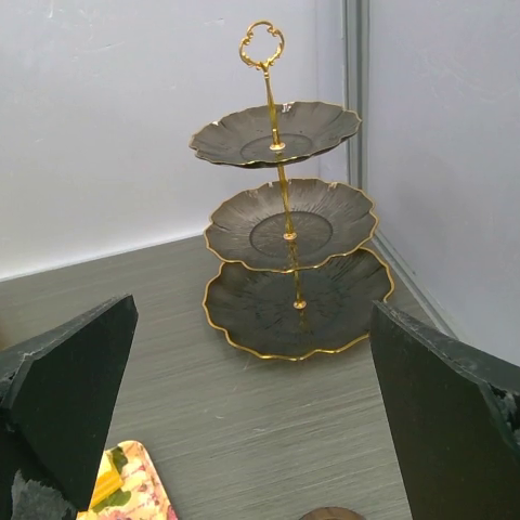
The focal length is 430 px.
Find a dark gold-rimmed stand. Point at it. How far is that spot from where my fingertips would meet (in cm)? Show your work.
Where the fingertips would meet: pixel (249, 310), depth ≈ 14.9 cm
Dark gold-rimmed stand: pixel (295, 287), depth ≈ 59.5 cm
Ahead = object depth - fingertip depth = 59.5 - 14.9 = 44.6 cm
Right of the fingertips ≈ 5.6 cm
Down from the fingertips ≈ 2.1 cm
Total distance = sqrt(ahead^2 + right^2 + down^2) = sqrt(44.6^2 + 5.6^2 + 2.1^2) = 45.0 cm
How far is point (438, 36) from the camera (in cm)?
46.3
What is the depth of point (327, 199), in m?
0.531
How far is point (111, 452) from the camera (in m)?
0.425
